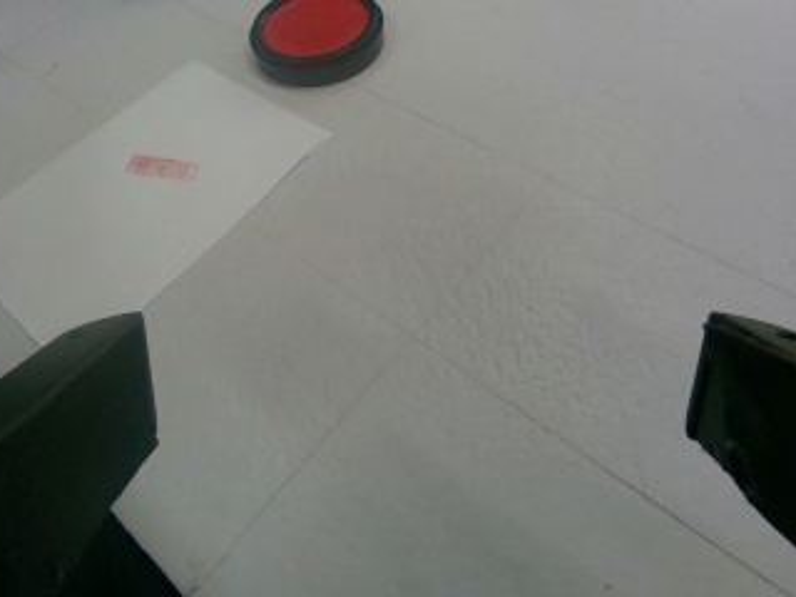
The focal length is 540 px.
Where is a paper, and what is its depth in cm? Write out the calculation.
Position in the image: (93, 235)
Endpoints: (4, 302), (272, 108)
Apparent size = √((272 − 4)² + (302 − 108)²) = 331 px
Physical size ≈ 14.6 cm
Distance from the camera = focal length × physical size ÷ apparent size = 540 × 14.6 ÷ 331 = 23.8 cm
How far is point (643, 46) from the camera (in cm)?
25.9
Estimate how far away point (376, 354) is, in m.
0.19
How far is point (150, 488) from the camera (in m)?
0.18
